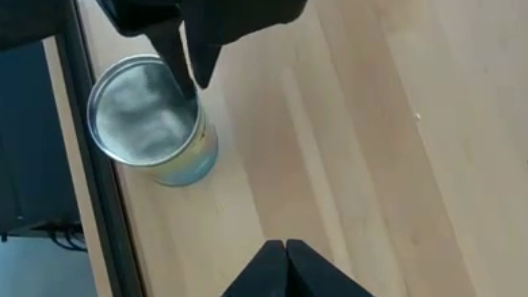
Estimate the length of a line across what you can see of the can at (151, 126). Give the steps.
Actual size ≈ 5.7 cm
Endpoints: (116, 161), (184, 95)
Size in the image = √((184 - 116)² + (161 - 95)²) = 95 px
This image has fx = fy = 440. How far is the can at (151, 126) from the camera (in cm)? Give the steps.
Depth = focal length × actual size / size in the image = 440 × 5.7 / 95 = 26.4 cm
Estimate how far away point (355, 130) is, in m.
0.35
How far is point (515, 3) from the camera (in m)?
0.36
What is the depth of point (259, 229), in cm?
34.4
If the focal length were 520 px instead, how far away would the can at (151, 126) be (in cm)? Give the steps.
Depth = focal length × actual size / size in the image = 520 × 5.7 / 95 = 31.2 cm
